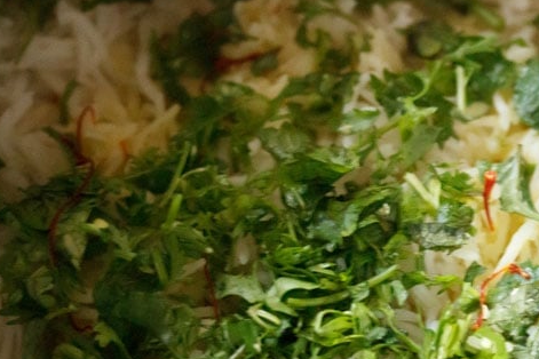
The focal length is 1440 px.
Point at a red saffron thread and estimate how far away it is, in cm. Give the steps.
Pixel: (79, 189)
Opposite edges: (52, 264), (92, 106)
Apparent span = sqrt((92 - 52)^2 + (264 - 106)^2) = 163 px
Actual span: about 2.9 cm
Depth = focal length * actual span / apparent span = 1440 * 2.9 / 163 = 25.6 cm
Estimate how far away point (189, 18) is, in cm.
28.0
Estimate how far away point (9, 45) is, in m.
0.268
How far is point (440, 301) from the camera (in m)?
0.245
